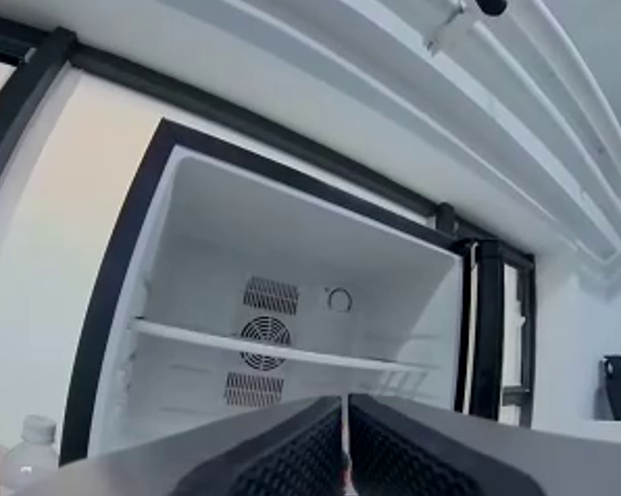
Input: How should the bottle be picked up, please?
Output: Please grip it gently around its body and keep it upright, in case it holds liquid.
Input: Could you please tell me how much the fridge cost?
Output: Sorry, the photo can't show that.
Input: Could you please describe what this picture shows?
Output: A gripper's dark, textured fingers are in front of an open, empty-looking compartment with a white interior, a shelf and round and rectangular vents, with a pale-capped bottle at the lower left.
Input: Give me the direct distance from the surface at (86, 407) to the surface at (101, 376). (Unit: centimetres) Return JSON.
Output: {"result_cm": 2.7}
Input: Is the surface at (486, 209) located more distant from the camera compared to the fridge located at (288, 319)? Return JSON.
Output: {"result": true}
